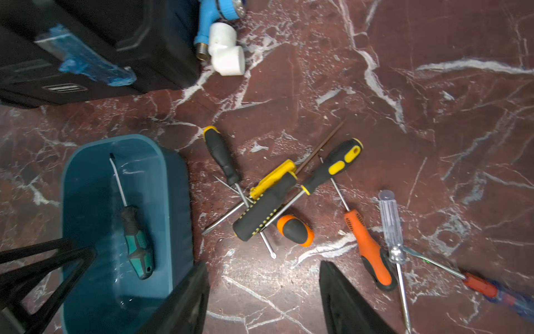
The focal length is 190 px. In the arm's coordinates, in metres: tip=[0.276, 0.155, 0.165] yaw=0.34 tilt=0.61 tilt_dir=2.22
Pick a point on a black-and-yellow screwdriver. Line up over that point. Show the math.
Black-and-yellow screwdriver: at (262, 213)
Spot straight below the gripper: (286, 223)
Error right in the image: about -0.026 m
Error up in the image: about 0.012 m
Image right, in the arm's axes = (cos(yaw), sin(yaw)) = (cos(0.34), sin(0.34)) = (0.943, 0.333)
Image up, in the arm's axes = (-sin(yaw), cos(yaw)) = (-0.333, 0.943)
Move = error right * image right + error up * image up = -0.026 * (0.943, 0.333) + 0.012 * (-0.333, 0.943) = (-0.029, 0.003) m
Target = tip + move = (0.276, 0.155) + (-0.029, 0.003) = (0.247, 0.158) m
Distance to move = sqrt((-0.029)^2 + 0.003^2) = 0.029 m
Already lined up (within 0.02 m)? 0.029 >= 0.02, so no
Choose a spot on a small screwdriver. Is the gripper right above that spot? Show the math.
Small screwdriver: at (140, 247)
Spot straight below the gripper: (286, 223)
Error right in the image: about -0.206 m
Error up in the image: about -0.040 m
Image right, in the arm's axes = (cos(yaw), sin(yaw)) = (cos(0.34), sin(0.34)) = (0.943, 0.333)
Image up, in the arm's axes = (-sin(yaw), cos(yaw)) = (-0.333, 0.943)
Move = error right * image right + error up * image up = -0.206 * (0.943, 0.333) + (-0.040) * (-0.333, 0.943) = (-0.181, -0.106) m
Target = tip + move = (0.276, 0.155) + (-0.181, -0.106) = (0.095, 0.049) m
Distance to move = sqrt((-0.181)^2 + (-0.106)^2) = 0.210 m
Lined up (within 0.02 m)? 0.210 >= 0.02, so no
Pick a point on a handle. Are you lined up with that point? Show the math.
Handle: at (217, 147)
Spot straight below the gripper: (286, 223)
Error right in the image: about -0.093 m
Error up in the image: about 0.089 m
Image right, in the arm's axes = (cos(yaw), sin(yaw)) = (cos(0.34), sin(0.34)) = (0.943, 0.333)
Image up, in the arm's axes = (-sin(yaw), cos(yaw)) = (-0.333, 0.943)
Move = error right * image right + error up * image up = -0.093 * (0.943, 0.333) + 0.089 * (-0.333, 0.943) = (-0.117, 0.053) m
Target = tip + move = (0.276, 0.155) + (-0.117, 0.053) = (0.159, 0.208) m
Distance to move = sqrt((-0.117)^2 + 0.053^2) = 0.128 m
Lined up (within 0.02 m)? 0.128 >= 0.02, so no
